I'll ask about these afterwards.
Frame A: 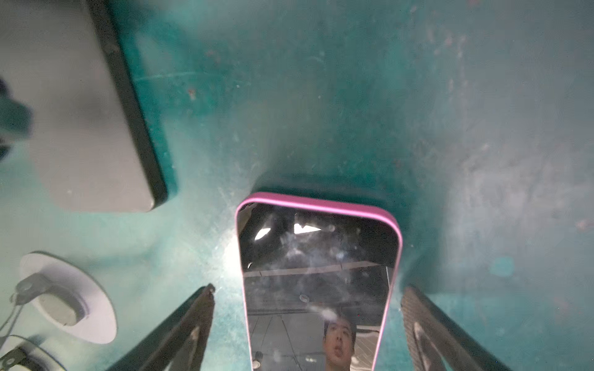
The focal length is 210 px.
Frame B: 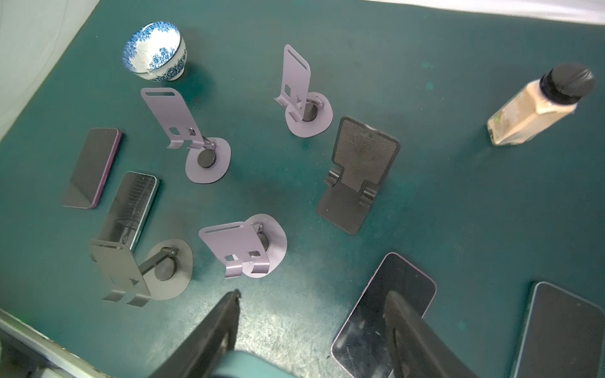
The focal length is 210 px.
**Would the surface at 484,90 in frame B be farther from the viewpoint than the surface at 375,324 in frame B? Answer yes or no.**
Yes

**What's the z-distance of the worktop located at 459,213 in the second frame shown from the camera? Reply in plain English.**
The camera is 29.1 cm from the worktop located at 459,213 in the second frame shown.

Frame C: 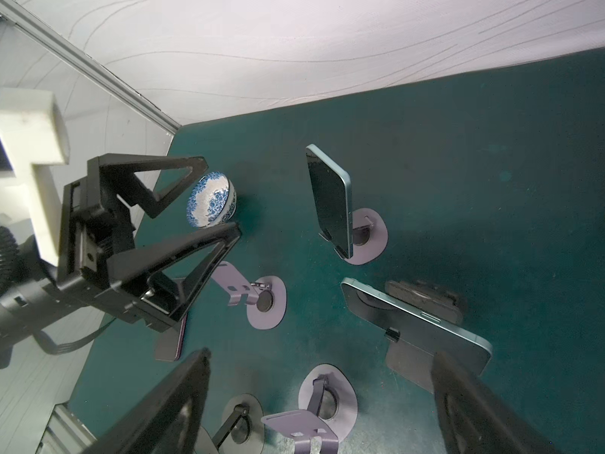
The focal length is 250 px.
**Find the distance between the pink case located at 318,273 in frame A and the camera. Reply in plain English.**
9.7 cm or so.

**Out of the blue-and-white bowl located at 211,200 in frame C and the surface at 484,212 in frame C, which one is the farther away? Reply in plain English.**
It's the blue-and-white bowl located at 211,200 in frame C.

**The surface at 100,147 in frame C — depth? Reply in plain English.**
It's 69.1 cm away.

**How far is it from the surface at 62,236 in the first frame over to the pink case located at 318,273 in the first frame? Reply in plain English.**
It comes to 17.2 cm.

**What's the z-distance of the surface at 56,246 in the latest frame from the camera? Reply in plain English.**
That's 16.7 cm.

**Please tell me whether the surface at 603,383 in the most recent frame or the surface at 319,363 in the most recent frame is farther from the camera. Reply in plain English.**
The surface at 319,363 in the most recent frame, it's more distant.

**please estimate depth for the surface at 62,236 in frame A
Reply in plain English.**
13.8 cm or so.

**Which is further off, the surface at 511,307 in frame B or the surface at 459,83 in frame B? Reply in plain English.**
The surface at 459,83 in frame B is farther.

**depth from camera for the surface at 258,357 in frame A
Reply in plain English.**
I'd say 12.8 cm.

